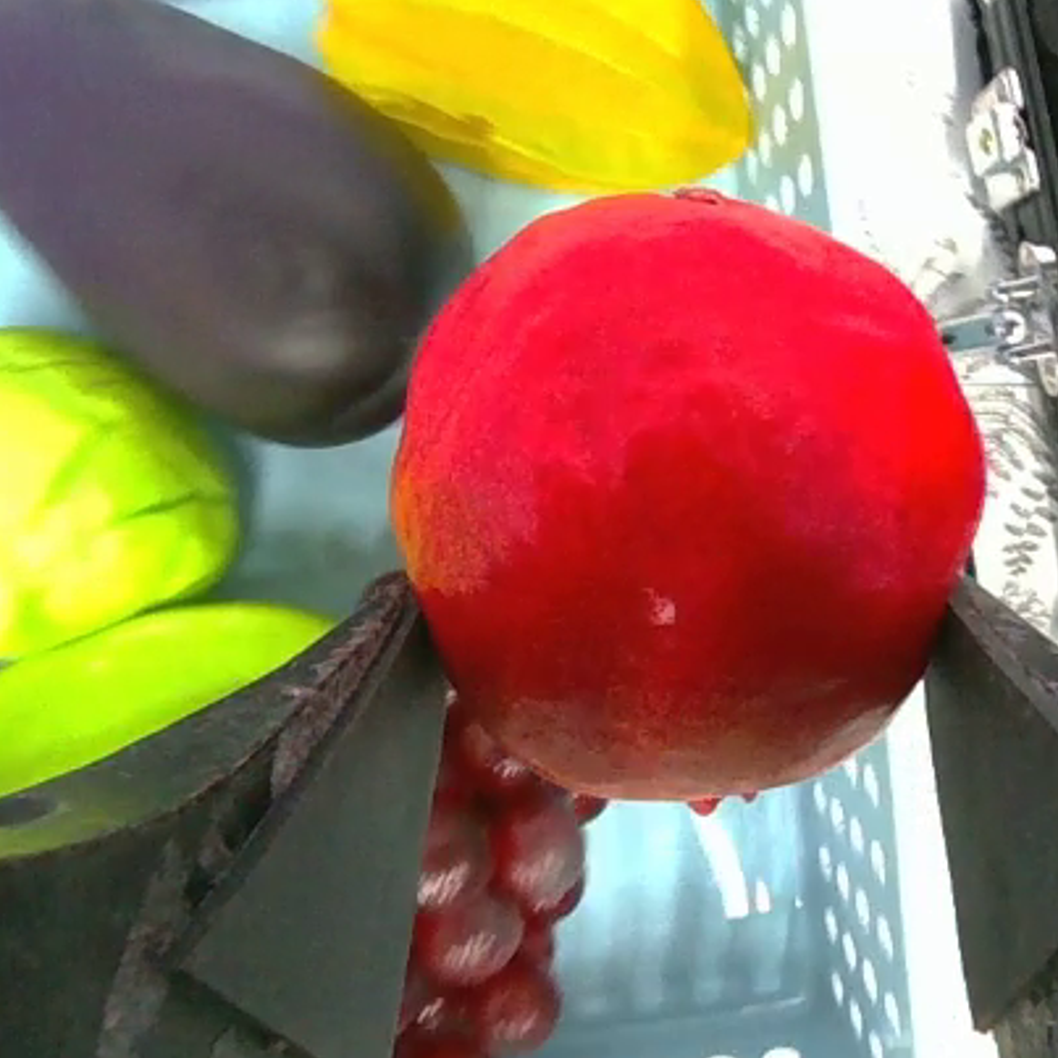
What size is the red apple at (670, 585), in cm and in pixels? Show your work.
Actual size ≈ 6.8 cm
Edge pixels: (634, 800), (737, 200)
Size in pixels = √((737 − 634)² + (800 − 200)²) = 609 px
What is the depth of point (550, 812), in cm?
23.2
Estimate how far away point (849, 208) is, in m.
0.213
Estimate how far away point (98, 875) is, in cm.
6.1
